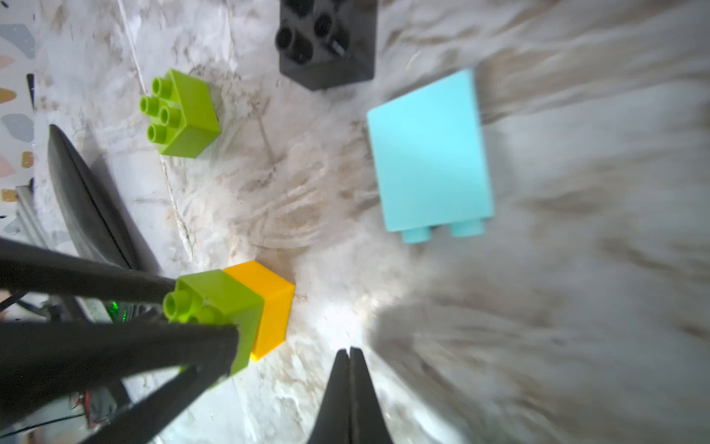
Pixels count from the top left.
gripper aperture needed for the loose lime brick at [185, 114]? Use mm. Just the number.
37
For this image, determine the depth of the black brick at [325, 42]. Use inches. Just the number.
3.1
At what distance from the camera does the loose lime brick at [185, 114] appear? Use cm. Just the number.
12.8
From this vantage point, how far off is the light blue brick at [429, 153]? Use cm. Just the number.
7.4
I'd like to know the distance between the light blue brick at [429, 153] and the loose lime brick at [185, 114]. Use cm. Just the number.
12.5
